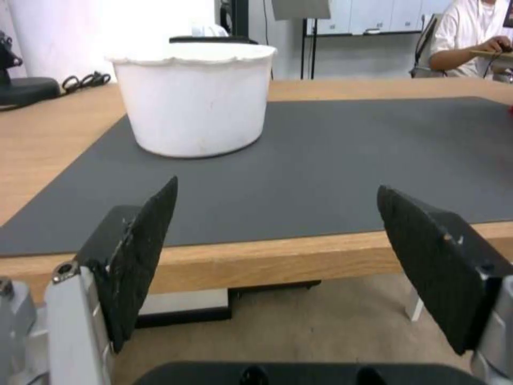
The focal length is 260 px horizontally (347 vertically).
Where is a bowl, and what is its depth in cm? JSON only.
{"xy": [192, 99], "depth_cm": 30.0}
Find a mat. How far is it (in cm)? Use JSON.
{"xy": [331, 161], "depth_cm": 34.1}
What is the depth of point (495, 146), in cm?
38.5
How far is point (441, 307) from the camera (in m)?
0.089
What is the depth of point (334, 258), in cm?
22.9
